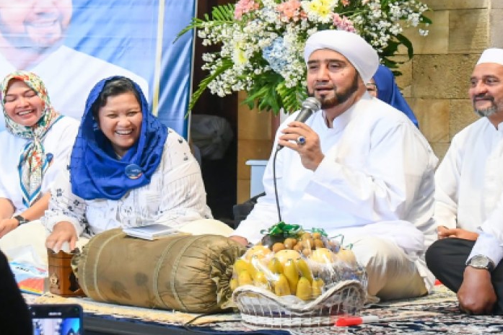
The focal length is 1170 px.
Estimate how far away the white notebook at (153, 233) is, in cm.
464.1
